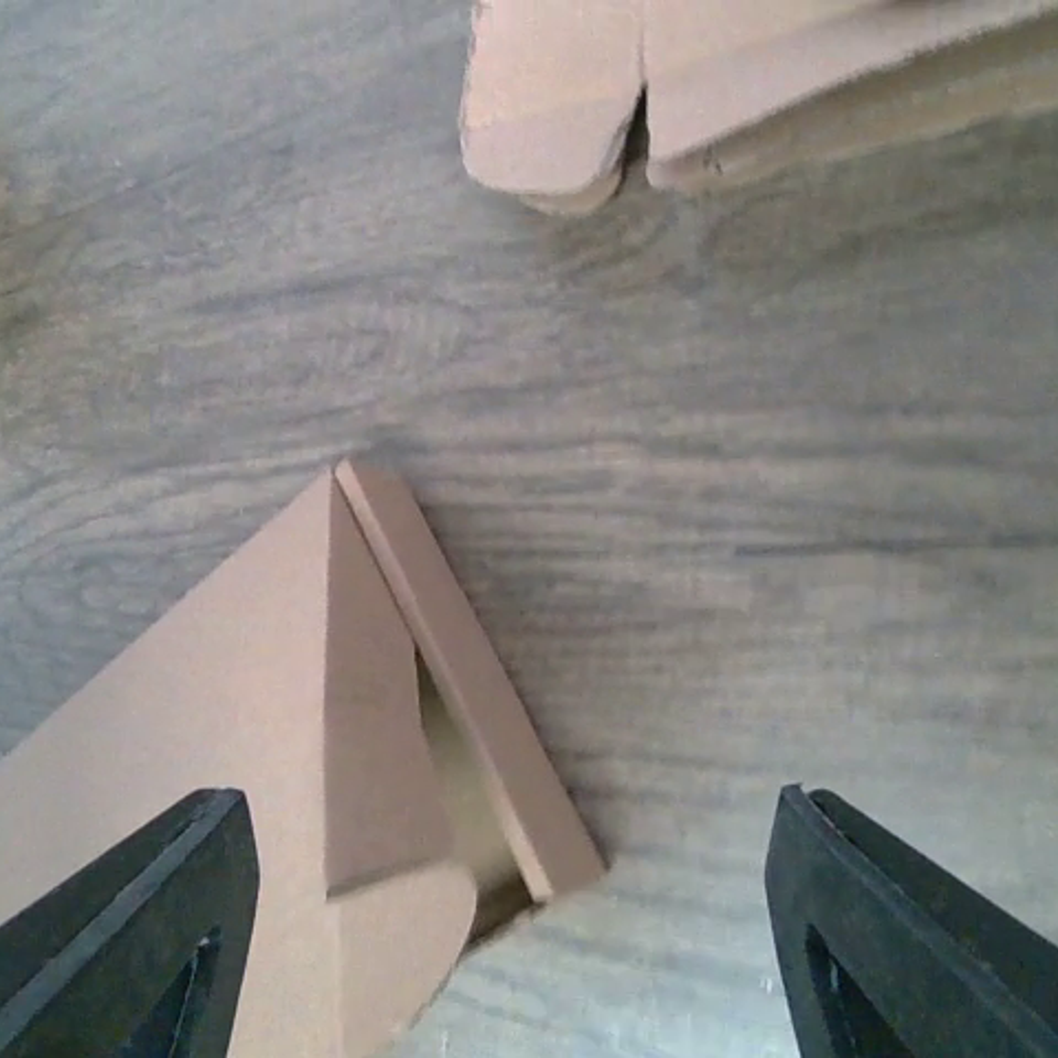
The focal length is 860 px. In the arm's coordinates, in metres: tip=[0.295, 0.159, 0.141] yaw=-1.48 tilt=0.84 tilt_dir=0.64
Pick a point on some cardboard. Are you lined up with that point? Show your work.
Cardboard: pixel (274, 684)
Where the gripper would land if it went straight down: (784, 791)
Error right in the picture ~ -0.098 m
Error up in the picture ~ 0.023 m
Picture right, in the arm's axes = (cos(yaw), sin(yaw)) = (cos(-1.48), sin(-1.48)) = (0.091, -0.996)
Picture up, in the arm's axes = (-sin(yaw), cos(yaw)) = (0.996, 0.091)
Move = error right * picture right + error up * picture up = -0.098 * (0.091, -0.996) + 0.023 * (0.996, 0.091) = (0.014, 0.100) m
New position = tip + move = (0.295, 0.159) + (0.014, 0.100) = (0.309, 0.259) m
Distance to move = sqrt(0.014**2 + 0.100**2) = 0.101 m
Lined up (within 0.02 m)? 0.101 >= 0.02, so no
